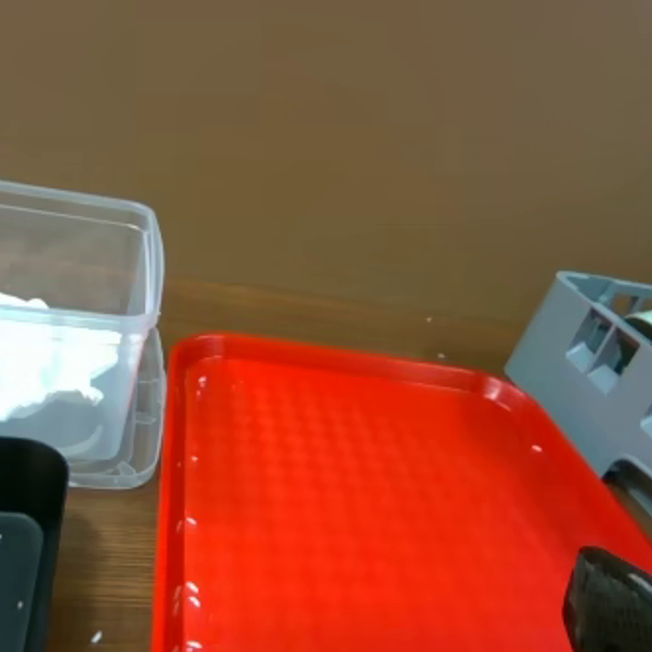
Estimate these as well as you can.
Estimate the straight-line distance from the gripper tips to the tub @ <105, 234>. Estimated at 39.0 centimeters.
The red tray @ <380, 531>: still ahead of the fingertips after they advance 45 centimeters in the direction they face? No
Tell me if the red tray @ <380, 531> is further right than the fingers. Yes
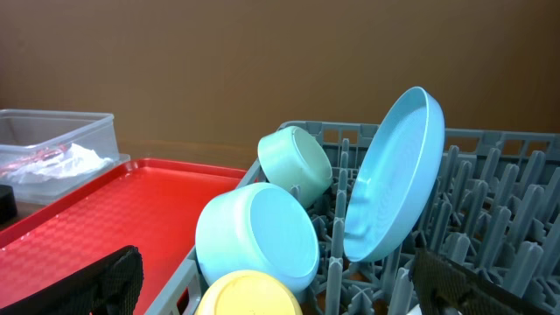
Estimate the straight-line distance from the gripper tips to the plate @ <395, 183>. Estimated at 26.7 centimeters.
